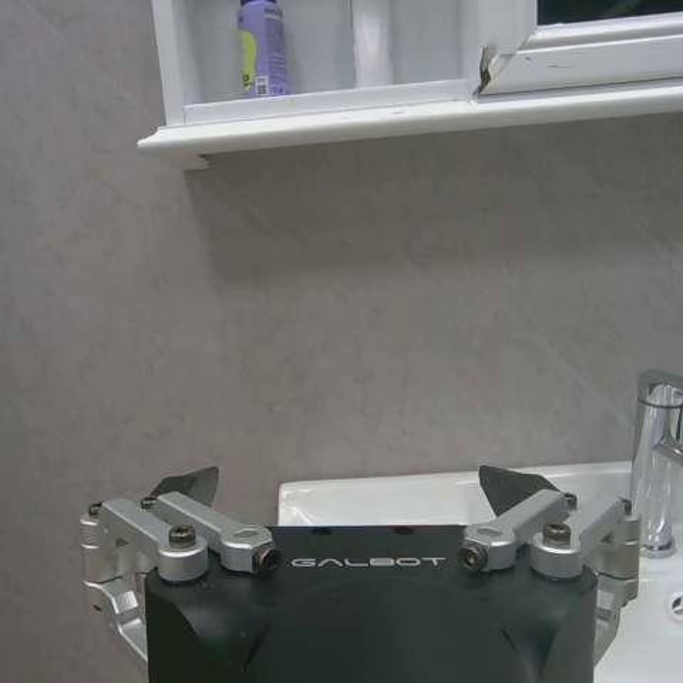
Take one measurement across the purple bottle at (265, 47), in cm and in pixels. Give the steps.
True size: about 4.0 cm
Edge pixels: (242, 49), (285, 46)
Apparent size = sqrt((285 - 242)^2 + (49 - 46)^2) = 43 px
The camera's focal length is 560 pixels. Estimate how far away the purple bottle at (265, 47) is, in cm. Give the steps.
Depth = focal length * true size / apparent size = 560 * 4.0 / 43 = 52.1 cm
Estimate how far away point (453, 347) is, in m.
0.63
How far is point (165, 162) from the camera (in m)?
0.61
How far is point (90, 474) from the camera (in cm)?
69.8
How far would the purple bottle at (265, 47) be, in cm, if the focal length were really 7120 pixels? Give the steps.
Depth = focal length * true size / apparent size = 7120 * 4.0 / 43 = 662.3 cm
